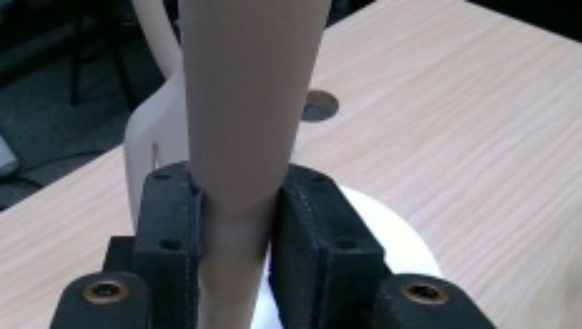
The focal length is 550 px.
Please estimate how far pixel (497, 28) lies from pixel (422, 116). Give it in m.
0.174

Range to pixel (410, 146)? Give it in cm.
49.7

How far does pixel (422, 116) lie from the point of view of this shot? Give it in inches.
20.7

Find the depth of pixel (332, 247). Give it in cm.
8.2

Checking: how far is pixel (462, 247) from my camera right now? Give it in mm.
420

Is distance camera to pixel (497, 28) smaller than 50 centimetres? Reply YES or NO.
NO

